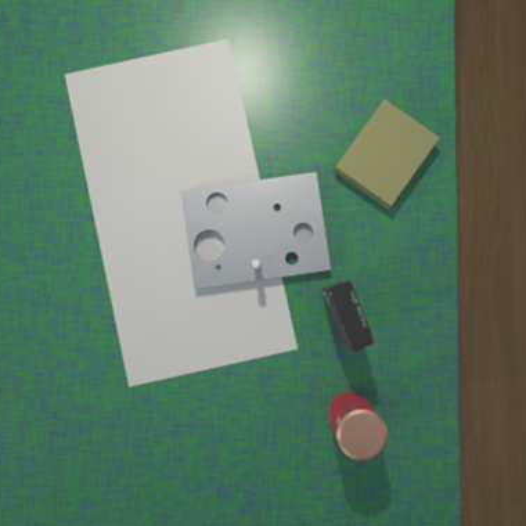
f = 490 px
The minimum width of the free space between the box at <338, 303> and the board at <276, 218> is 22 millimetres.
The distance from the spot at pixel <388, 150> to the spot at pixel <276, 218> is 201 millimetres.
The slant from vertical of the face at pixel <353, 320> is 90°.
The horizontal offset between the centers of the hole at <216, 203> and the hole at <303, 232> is 141 millimetres.
